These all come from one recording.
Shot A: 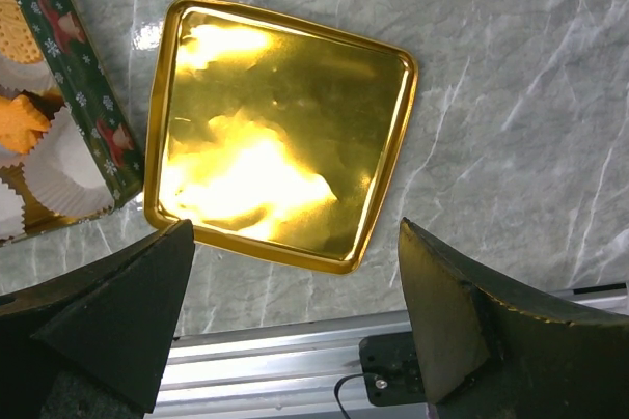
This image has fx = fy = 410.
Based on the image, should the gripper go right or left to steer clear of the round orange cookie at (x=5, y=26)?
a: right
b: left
a

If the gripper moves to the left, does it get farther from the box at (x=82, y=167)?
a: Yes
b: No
b

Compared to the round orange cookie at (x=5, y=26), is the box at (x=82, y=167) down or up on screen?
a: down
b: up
a

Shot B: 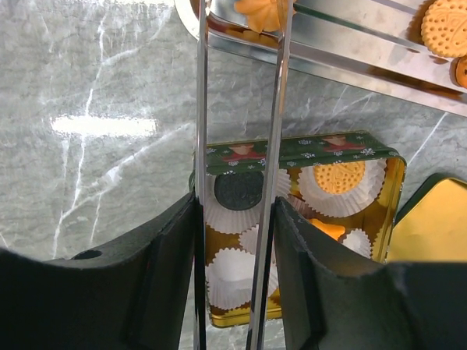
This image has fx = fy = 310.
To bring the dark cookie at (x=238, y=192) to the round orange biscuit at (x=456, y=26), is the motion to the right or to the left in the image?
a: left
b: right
b

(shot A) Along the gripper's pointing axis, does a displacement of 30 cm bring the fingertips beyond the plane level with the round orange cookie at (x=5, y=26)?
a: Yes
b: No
a

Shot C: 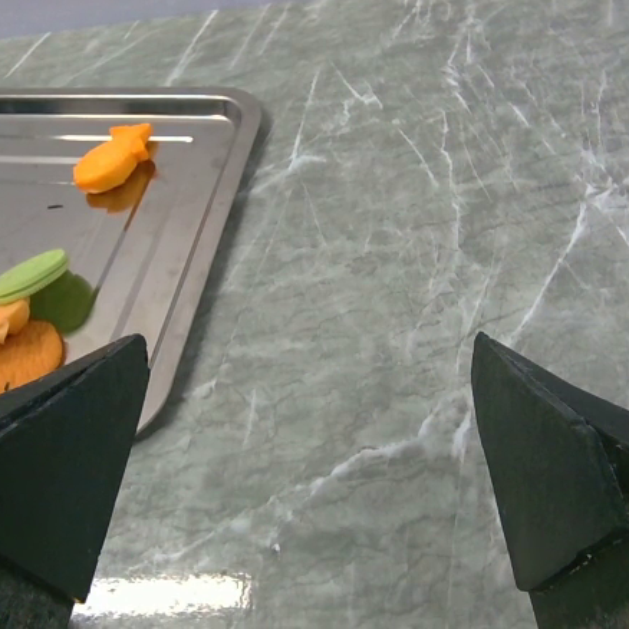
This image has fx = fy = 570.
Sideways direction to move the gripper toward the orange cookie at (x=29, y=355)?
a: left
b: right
a

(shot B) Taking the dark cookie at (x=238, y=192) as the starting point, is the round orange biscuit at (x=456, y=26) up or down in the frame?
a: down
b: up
b

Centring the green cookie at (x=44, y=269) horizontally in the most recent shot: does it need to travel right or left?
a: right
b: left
a

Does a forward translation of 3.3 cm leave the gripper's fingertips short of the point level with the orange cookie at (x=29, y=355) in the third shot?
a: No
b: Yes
b

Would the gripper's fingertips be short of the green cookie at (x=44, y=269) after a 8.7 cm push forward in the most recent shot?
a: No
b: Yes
b

